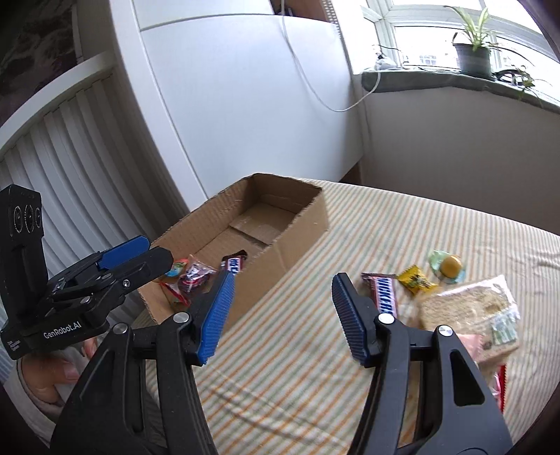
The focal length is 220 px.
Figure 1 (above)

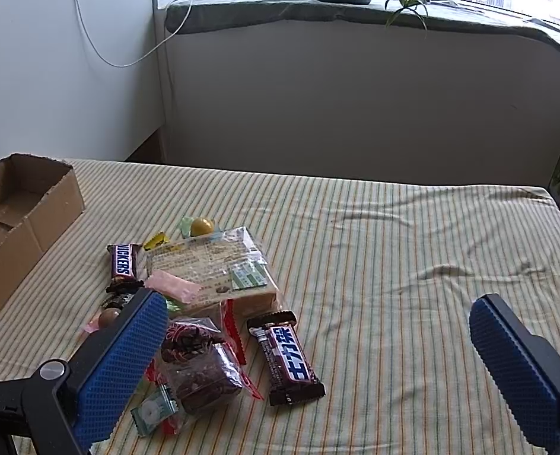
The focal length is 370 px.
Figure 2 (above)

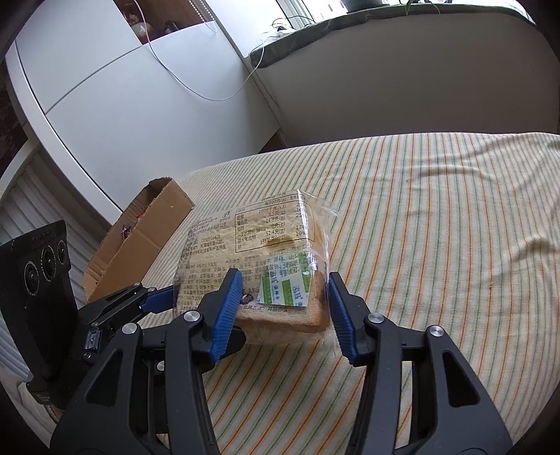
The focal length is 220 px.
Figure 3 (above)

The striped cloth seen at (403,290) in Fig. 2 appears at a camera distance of 33.7 cm.
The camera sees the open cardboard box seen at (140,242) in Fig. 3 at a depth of 27.6 cm.
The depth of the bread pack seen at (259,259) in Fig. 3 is 12.4 cm.
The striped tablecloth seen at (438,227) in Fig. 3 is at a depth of 13.4 cm.
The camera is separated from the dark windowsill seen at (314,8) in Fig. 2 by 69.2 cm.
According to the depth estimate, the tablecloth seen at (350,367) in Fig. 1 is 15.1 cm from the camera.
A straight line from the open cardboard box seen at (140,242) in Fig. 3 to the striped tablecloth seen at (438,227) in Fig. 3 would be 36.4 cm long.
